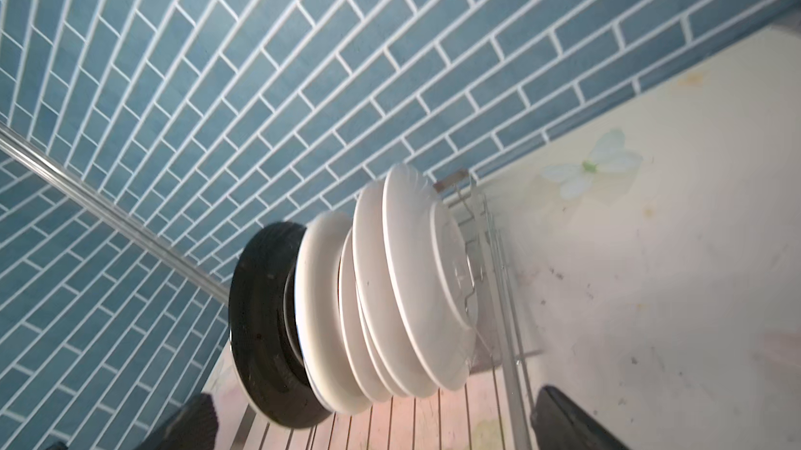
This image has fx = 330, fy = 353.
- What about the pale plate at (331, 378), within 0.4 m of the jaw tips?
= yes
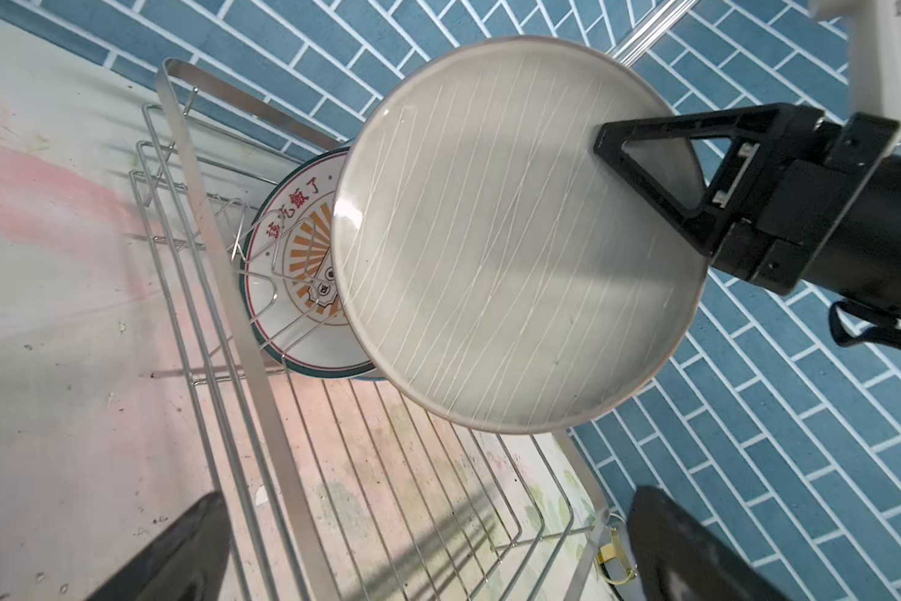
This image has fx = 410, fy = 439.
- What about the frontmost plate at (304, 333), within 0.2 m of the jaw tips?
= no
